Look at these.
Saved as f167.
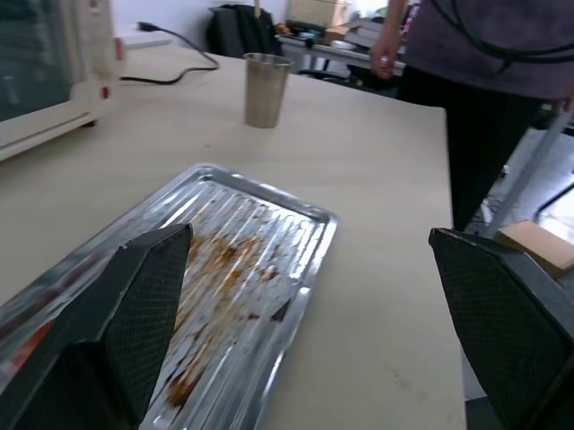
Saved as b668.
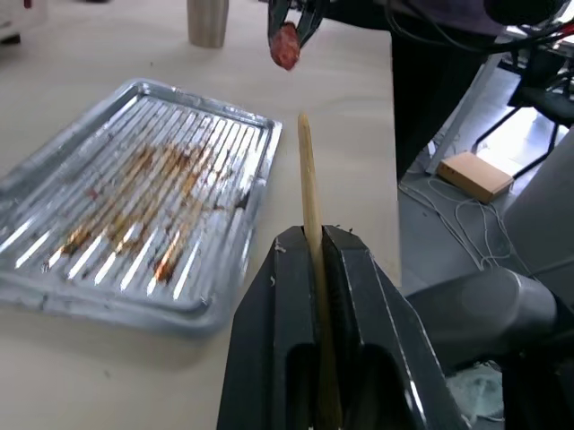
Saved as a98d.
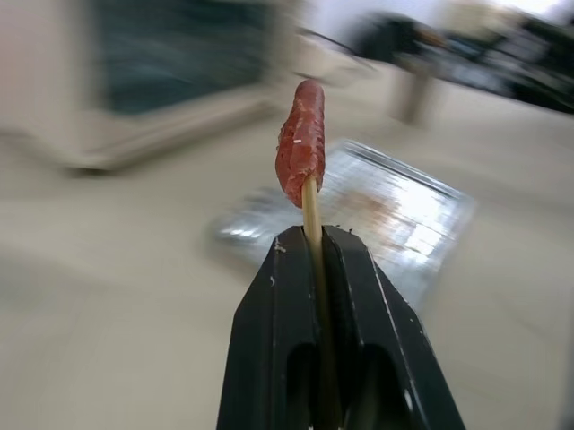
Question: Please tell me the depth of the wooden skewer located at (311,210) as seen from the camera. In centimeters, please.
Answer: 9.9

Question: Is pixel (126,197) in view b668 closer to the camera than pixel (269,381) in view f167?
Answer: Nope

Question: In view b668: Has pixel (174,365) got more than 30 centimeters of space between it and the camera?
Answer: Nope

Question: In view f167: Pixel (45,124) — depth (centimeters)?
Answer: 31.5

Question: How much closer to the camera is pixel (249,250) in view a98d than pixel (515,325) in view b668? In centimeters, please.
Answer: 9.5

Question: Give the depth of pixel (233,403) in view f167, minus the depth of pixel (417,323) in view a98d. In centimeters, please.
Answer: 10.3

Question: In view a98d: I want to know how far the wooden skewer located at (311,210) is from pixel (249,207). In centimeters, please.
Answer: 18.8

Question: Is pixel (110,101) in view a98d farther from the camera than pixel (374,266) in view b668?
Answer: Yep

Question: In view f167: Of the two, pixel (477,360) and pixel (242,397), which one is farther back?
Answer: pixel (242,397)

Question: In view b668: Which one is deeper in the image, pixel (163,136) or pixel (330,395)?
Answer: pixel (163,136)

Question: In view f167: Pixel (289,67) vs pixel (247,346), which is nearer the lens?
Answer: pixel (247,346)

